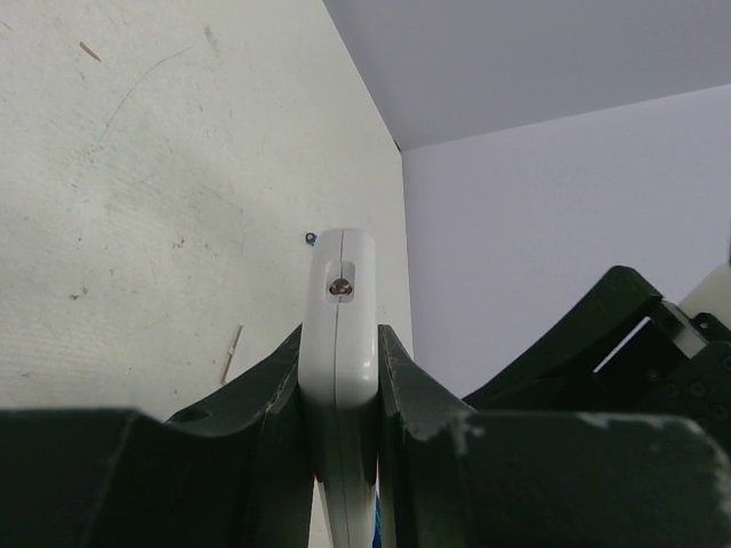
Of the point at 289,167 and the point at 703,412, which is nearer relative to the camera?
the point at 703,412

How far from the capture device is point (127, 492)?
0.031 meters

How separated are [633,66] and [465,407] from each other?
3.021ft

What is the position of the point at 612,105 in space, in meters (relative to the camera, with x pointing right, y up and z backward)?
(0.486, 0.338, -0.865)

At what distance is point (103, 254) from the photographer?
0.228 metres

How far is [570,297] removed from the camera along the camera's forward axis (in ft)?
2.646

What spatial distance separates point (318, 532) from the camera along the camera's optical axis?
407mm

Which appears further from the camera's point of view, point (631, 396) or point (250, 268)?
point (250, 268)

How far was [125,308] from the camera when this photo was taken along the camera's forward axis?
237 millimetres

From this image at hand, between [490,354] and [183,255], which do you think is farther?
[490,354]

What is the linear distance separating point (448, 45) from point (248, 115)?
19.46 inches

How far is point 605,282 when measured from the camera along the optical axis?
19.0 centimetres

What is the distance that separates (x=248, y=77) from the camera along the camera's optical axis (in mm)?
392

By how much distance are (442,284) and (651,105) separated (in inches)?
20.63

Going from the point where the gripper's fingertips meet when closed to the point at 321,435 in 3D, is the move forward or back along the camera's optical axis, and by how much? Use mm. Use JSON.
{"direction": "back", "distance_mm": 54}

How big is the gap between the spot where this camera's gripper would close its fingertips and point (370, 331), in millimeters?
54

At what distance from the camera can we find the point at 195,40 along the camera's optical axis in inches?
12.77

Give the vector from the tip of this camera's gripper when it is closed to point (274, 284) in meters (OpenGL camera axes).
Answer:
(-0.072, 0.012, -0.241)

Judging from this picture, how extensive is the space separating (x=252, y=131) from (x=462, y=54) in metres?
0.519

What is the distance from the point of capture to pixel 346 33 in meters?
0.717

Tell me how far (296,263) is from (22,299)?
0.260 meters

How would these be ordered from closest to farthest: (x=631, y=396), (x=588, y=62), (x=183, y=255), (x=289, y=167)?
1. (x=631, y=396)
2. (x=183, y=255)
3. (x=289, y=167)
4. (x=588, y=62)

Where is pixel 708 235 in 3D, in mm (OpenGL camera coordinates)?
(591, 74, -759)

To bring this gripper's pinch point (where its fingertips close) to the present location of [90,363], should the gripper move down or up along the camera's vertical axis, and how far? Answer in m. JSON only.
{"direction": "down", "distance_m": 0.024}

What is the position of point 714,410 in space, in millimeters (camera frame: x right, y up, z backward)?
(126, -47, -159)

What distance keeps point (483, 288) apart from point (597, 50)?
447mm

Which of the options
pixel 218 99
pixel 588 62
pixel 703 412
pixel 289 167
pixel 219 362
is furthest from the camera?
pixel 588 62
